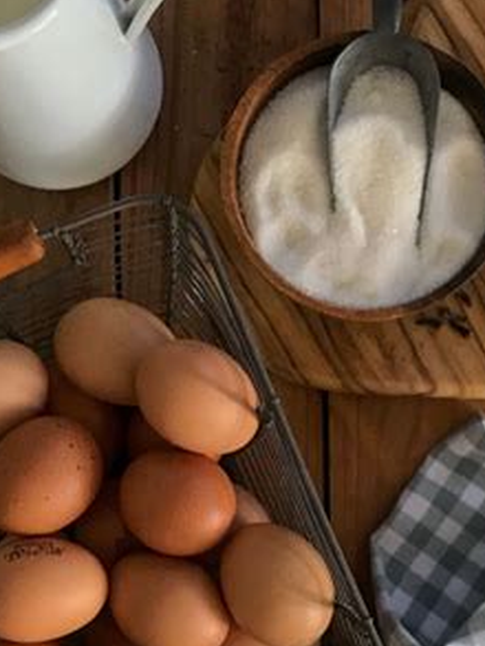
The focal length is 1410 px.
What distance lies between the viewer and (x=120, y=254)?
29.2 inches

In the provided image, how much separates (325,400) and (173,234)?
12cm

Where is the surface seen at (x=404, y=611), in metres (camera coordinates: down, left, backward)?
(0.15, -0.08, -0.71)

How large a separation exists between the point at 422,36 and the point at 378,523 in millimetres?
260

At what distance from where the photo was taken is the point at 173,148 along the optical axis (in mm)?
766

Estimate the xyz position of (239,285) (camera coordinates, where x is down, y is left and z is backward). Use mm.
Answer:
(-19, 2, -741)

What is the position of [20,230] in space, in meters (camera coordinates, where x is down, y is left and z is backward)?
(-0.04, 0.09, -0.60)

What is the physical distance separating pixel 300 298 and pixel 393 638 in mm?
177

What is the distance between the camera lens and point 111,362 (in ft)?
2.12

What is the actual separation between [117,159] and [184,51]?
0.08 m

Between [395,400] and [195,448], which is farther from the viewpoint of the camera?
[395,400]

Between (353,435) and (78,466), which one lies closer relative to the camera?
(78,466)

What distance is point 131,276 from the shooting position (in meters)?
0.75

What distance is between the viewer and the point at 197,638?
0.61 meters

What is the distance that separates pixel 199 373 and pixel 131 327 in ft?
0.18

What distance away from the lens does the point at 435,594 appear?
28.3 inches

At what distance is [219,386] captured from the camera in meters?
0.62

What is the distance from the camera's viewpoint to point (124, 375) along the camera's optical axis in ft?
2.13

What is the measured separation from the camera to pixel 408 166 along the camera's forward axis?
0.70 meters
